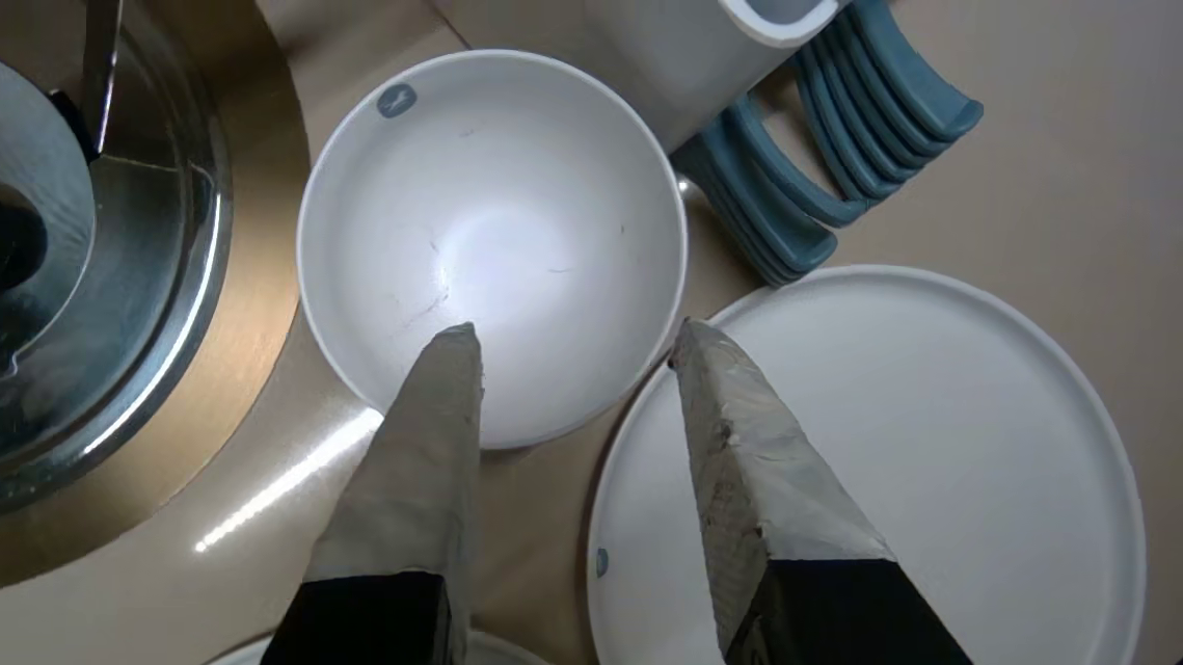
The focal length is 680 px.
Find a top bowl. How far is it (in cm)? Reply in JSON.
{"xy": [491, 207], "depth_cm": 22.8}
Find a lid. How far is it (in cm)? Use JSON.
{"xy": [10, 259], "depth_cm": 24.6}
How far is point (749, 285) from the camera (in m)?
0.276
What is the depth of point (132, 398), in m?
0.252
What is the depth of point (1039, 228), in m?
0.302
